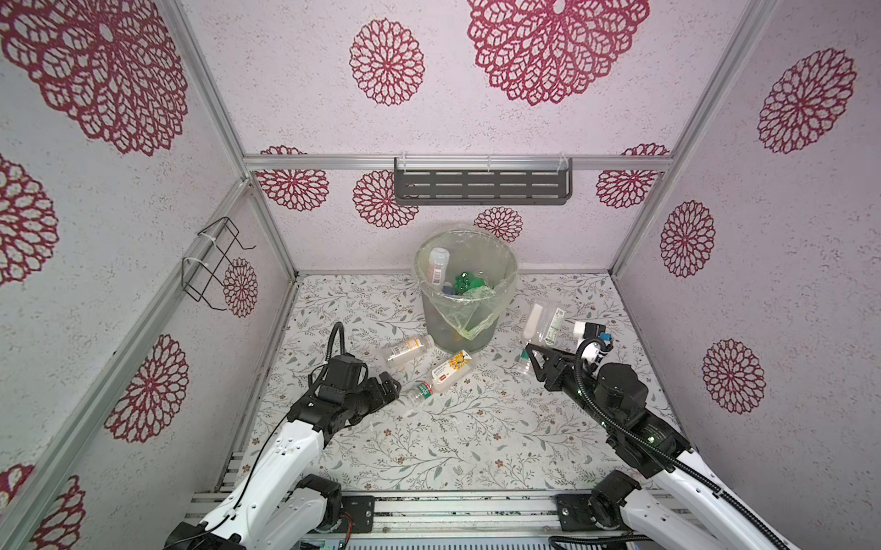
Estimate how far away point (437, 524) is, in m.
0.74
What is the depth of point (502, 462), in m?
0.83
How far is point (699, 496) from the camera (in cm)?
46.6
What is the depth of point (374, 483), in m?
0.80
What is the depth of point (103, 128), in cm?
57.0
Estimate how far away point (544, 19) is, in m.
0.72
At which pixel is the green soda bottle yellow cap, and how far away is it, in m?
(464, 281), 0.889 m
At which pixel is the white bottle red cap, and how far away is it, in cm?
(438, 262), 91.7 cm
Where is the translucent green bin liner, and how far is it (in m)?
(467, 273), 0.900 m
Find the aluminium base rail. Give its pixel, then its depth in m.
(362, 515), 0.745 m
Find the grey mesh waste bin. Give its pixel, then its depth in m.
(465, 277), 0.897 m
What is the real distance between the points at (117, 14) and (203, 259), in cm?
43.9
